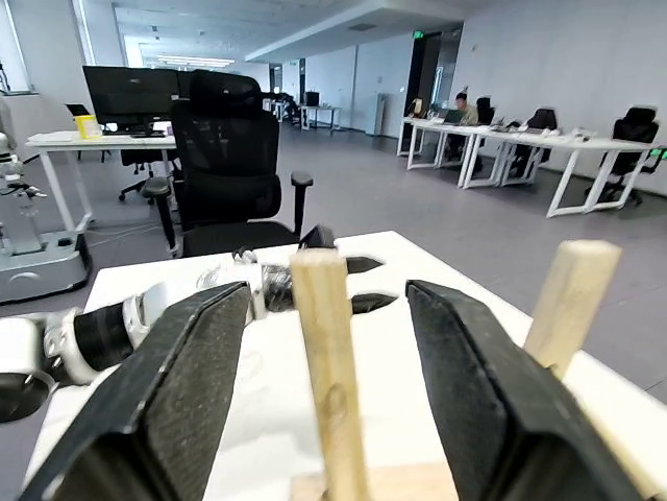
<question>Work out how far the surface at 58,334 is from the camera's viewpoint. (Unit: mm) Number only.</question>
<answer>265</answer>
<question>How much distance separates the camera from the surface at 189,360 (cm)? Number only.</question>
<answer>6.4</answer>
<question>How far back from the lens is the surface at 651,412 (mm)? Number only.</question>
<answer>388</answer>
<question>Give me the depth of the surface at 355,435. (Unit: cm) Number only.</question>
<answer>16.6</answer>
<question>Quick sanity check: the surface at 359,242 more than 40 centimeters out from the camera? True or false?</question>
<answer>true</answer>
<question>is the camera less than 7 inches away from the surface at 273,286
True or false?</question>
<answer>false</answer>
